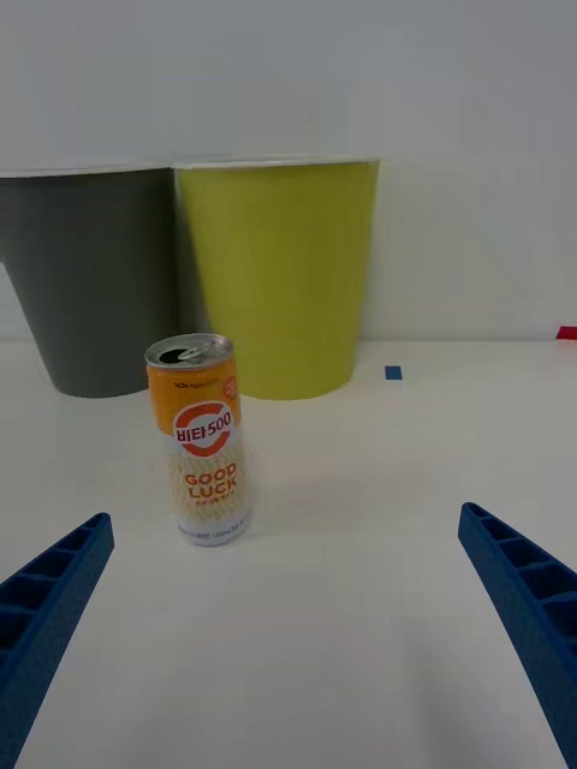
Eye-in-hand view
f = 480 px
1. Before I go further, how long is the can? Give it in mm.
approximately 137 mm
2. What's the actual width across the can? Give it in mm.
approximately 47 mm
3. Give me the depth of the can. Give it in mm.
approximately 273 mm
